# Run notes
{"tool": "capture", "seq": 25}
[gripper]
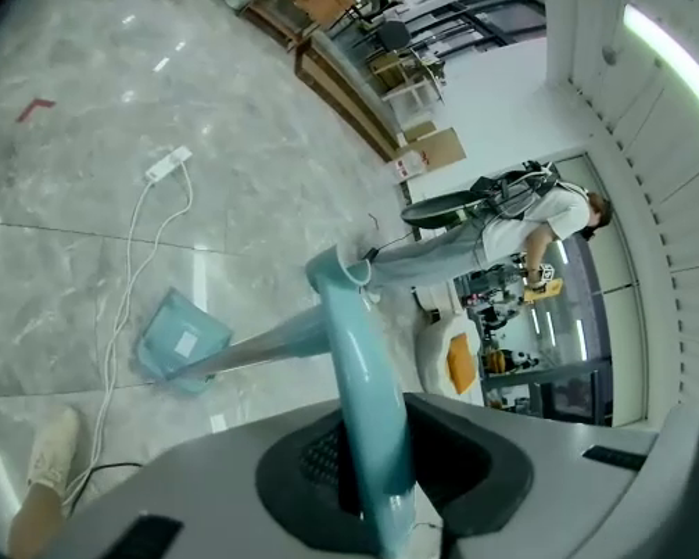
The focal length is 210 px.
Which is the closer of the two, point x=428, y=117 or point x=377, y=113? Point x=377, y=113
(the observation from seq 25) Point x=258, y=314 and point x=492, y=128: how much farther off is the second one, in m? Approximately 1.28 m
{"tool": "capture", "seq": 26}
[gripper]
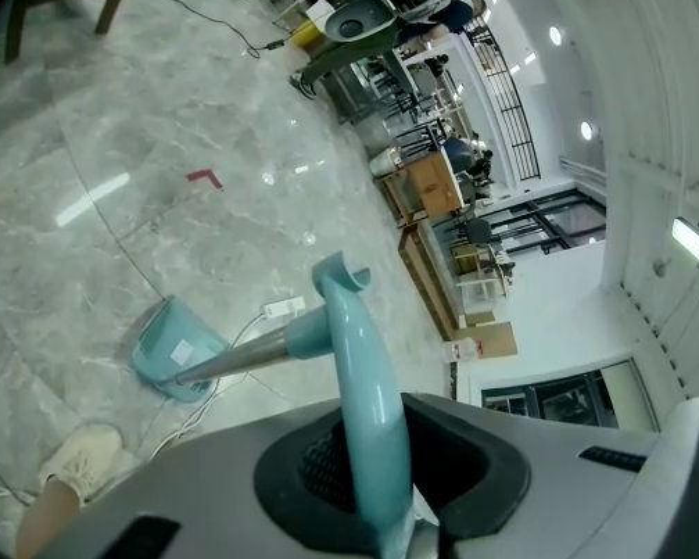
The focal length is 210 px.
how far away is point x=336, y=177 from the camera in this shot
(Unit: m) Approximately 1.46 m
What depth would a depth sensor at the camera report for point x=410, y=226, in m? Approximately 2.31 m
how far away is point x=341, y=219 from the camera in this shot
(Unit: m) Approximately 1.37 m
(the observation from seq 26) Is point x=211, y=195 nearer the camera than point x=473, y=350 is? Yes
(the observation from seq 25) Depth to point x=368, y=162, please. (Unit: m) Approximately 2.03 m
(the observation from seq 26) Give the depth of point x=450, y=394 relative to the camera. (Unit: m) Approximately 2.33 m
